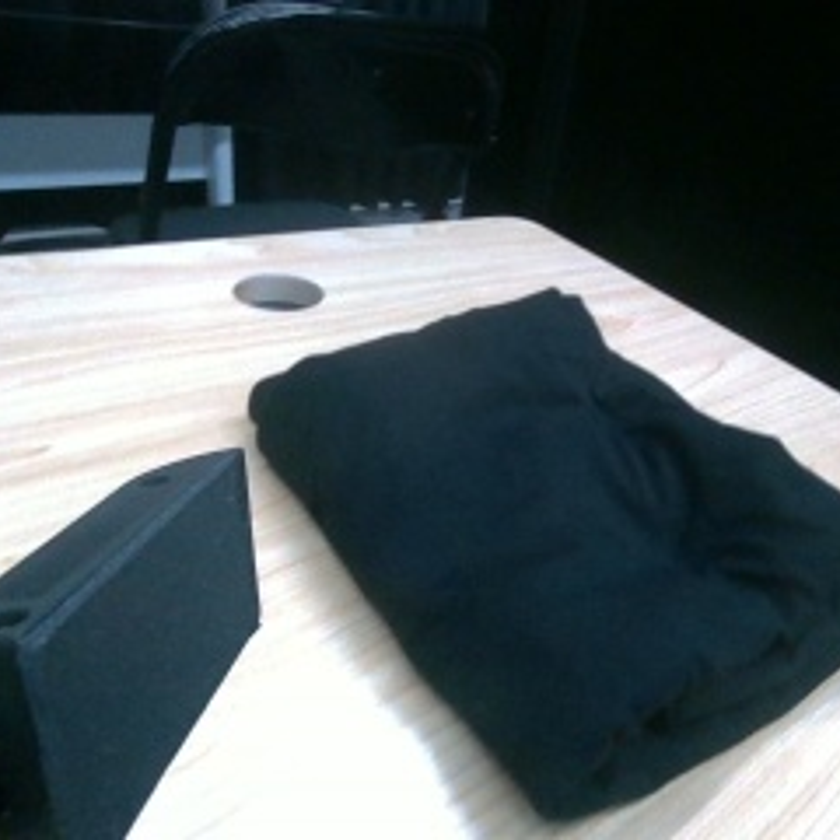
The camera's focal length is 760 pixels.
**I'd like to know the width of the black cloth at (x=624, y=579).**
Approx. 19.4cm.

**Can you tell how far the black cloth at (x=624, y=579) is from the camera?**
Approx. 23.7cm.

